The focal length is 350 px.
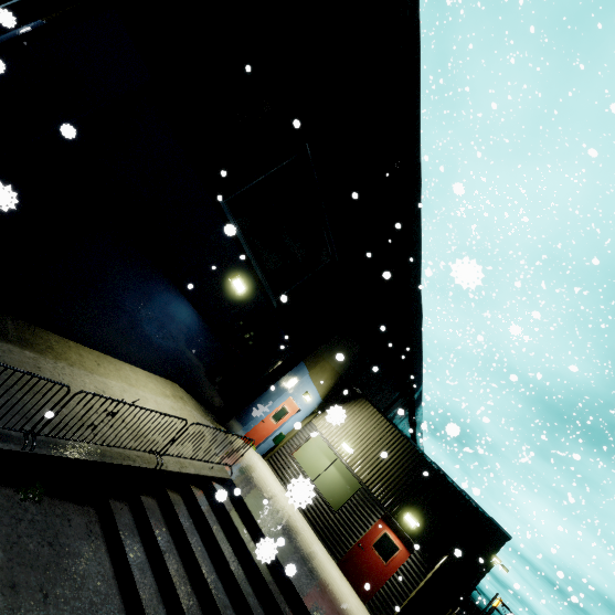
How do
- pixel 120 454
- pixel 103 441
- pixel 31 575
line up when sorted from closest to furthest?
pixel 31 575
pixel 103 441
pixel 120 454

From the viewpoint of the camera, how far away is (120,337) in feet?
28.3

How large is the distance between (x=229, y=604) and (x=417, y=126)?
443 inches

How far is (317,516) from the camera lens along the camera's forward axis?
13.1 m

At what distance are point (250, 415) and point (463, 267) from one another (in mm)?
11867

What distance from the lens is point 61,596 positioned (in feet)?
13.9

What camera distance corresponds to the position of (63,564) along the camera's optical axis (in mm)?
4591

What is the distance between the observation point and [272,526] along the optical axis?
27.2ft

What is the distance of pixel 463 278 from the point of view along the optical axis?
1.81m

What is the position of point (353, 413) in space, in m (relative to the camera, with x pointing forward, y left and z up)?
(15.32, -2.09, -4.74)

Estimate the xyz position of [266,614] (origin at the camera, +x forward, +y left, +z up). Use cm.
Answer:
(598, 70, -540)

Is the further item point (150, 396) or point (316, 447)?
point (316, 447)

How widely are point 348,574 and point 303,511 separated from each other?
2.62 meters

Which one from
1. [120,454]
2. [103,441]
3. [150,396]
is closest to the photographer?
[103,441]

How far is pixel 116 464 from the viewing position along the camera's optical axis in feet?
19.0

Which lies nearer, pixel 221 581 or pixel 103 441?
pixel 103 441

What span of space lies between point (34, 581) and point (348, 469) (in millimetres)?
11537

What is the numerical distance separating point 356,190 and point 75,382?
28.1 ft

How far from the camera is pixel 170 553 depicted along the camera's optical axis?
5.87m

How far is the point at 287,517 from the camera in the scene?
10.6 m

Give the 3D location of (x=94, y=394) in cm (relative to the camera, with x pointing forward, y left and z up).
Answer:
(511, 300, -126)

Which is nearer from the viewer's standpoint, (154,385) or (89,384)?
(89,384)

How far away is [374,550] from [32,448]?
11600mm
